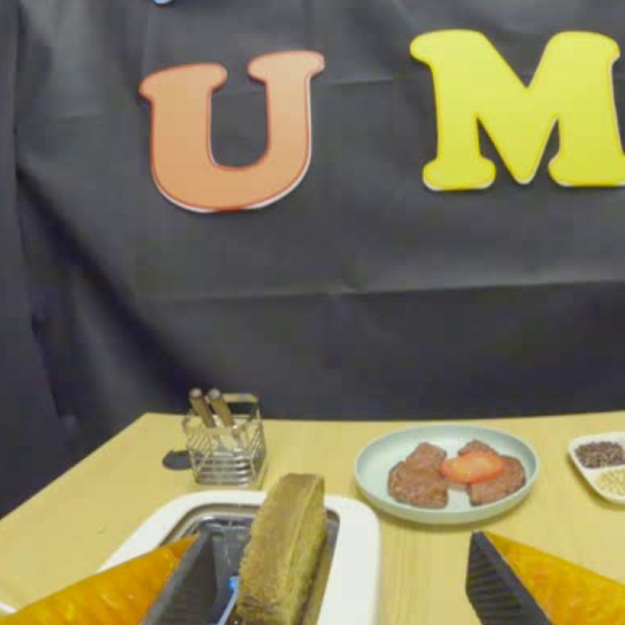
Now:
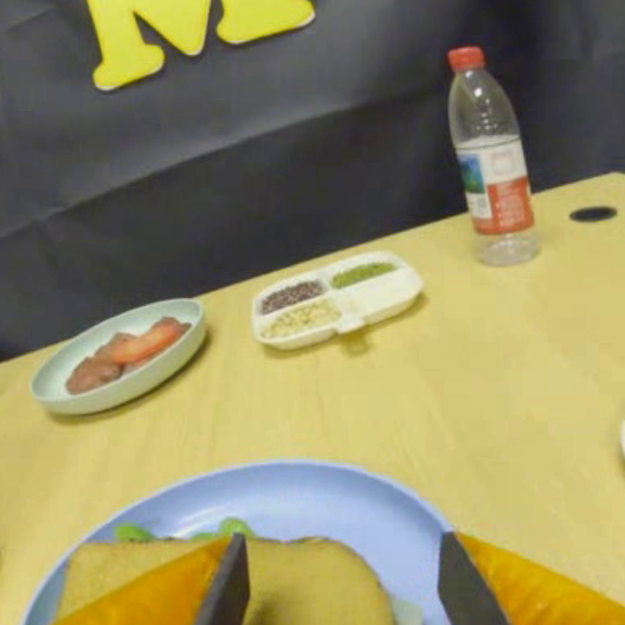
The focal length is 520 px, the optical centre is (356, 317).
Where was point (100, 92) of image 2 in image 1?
[425, 189]
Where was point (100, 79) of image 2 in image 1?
[429, 176]
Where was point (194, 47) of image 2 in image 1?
[524, 176]
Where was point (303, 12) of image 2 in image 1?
out of view
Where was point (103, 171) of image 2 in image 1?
[413, 270]
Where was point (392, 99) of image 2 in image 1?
out of view
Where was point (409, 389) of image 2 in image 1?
out of view
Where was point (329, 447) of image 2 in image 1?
out of view
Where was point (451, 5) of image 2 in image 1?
out of view
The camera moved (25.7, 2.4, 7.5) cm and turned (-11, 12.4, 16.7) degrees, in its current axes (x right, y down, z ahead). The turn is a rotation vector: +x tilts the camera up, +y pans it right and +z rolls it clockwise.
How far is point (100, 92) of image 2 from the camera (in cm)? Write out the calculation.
Same point in image 1: (425, 189)
Lens distortion: too large to triangulate
Estimated depth ~ 65.6 cm
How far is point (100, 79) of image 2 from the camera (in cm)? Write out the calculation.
Same point in image 1: (429, 176)
Lens distortion: too large to triangulate
Estimated depth ~ 64.8 cm
